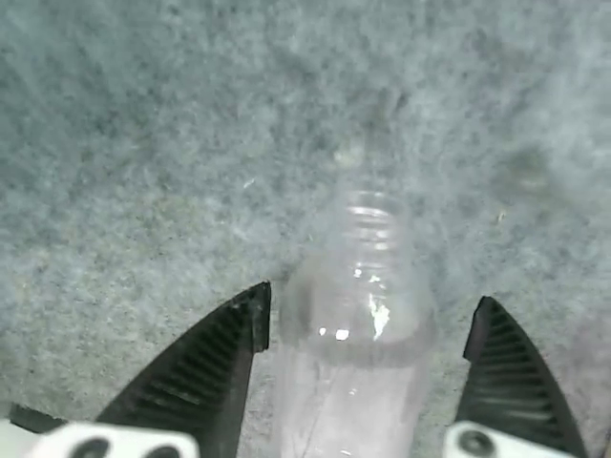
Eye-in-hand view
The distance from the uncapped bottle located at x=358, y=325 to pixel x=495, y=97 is 7 centimeters.
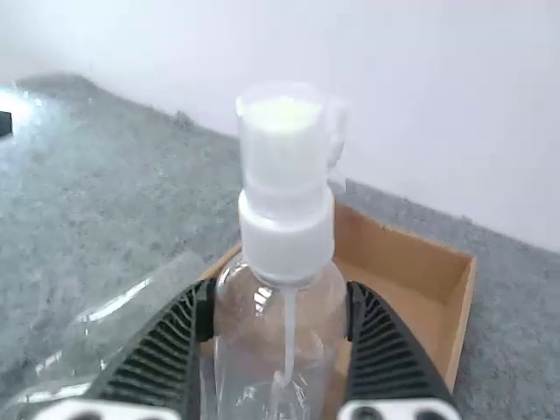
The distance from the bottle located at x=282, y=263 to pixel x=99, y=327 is 23 centimeters.
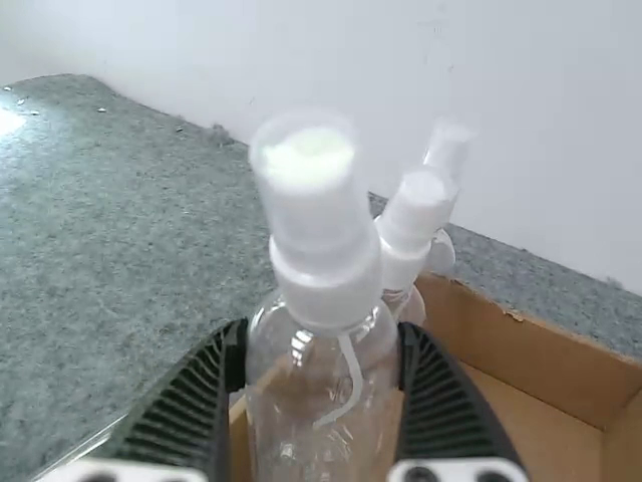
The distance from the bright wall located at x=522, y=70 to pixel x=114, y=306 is 33 centimeters.
